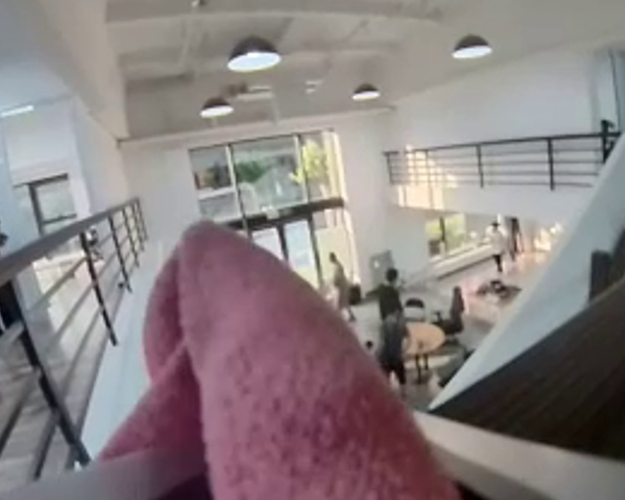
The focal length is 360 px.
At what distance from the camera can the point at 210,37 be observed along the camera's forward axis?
5.17 m

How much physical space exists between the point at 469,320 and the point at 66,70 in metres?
7.58

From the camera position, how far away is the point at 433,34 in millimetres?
5828

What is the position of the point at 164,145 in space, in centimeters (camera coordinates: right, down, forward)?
(-291.5, -203.4, 669.1)

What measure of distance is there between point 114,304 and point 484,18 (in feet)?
20.98

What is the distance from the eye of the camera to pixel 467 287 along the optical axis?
808.9 cm

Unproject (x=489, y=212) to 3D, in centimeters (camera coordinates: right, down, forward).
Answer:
(329.0, -68.3, 626.8)

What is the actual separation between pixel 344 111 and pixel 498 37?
11.368ft

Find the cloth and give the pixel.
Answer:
(296, 443)

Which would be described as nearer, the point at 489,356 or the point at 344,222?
the point at 489,356

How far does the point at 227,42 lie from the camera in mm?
5481

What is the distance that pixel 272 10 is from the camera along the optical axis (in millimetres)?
4394

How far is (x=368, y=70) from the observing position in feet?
24.39

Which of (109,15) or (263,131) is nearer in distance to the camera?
(109,15)

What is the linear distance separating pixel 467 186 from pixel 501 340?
4730 mm

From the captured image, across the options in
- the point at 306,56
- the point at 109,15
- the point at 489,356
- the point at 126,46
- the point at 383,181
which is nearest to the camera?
the point at 489,356

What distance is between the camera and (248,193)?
7718 millimetres

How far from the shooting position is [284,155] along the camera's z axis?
789.0 centimetres
